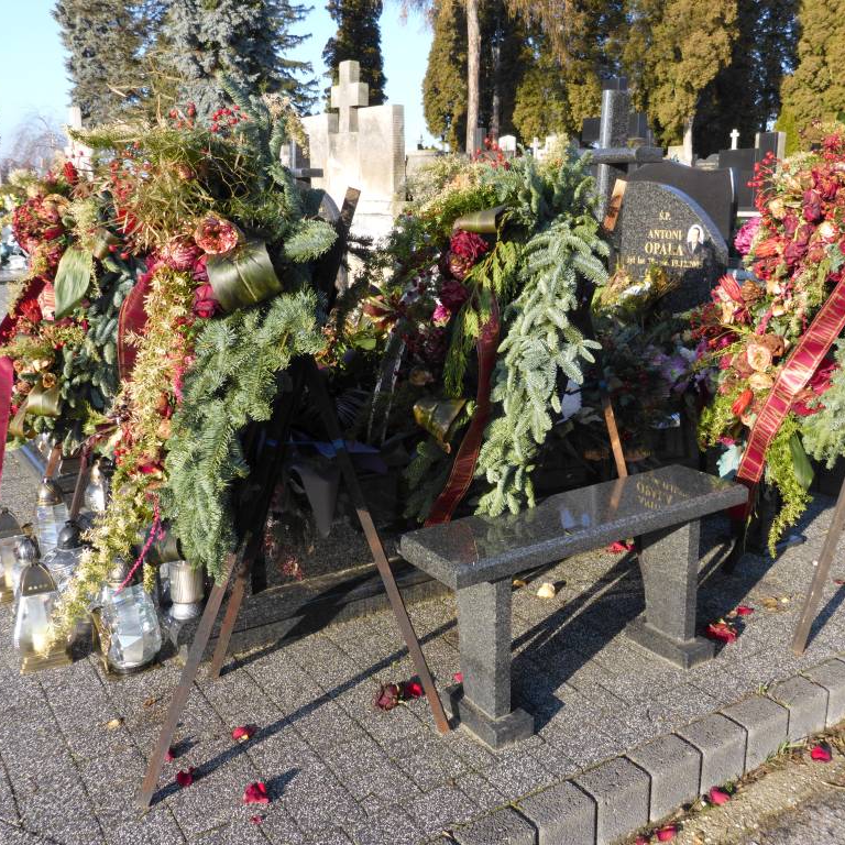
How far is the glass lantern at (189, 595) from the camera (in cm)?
258.8
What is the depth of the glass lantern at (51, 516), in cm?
351.3
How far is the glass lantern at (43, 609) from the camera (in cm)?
270.9
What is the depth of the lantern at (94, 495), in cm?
378.0
